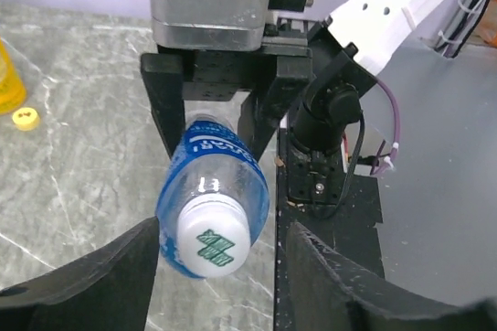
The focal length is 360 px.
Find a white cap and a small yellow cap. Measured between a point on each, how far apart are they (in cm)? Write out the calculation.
White cap: at (213, 221), depth: about 13.6 cm
Small yellow cap: at (26, 118), depth: about 45.0 cm
Offset across the image: about 27.8 cm
Depth offset = 45.0 - 13.6 = 31.4 cm
Straight-line distance = sqrt(offset across the image^2 + depth offset^2) = sqrt(27.8^2 + 31.4^2) = 41.9 cm
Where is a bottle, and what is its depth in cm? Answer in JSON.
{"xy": [213, 202], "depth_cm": 14.0}
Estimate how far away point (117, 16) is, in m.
0.61
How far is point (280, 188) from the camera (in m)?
0.43
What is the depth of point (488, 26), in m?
0.64
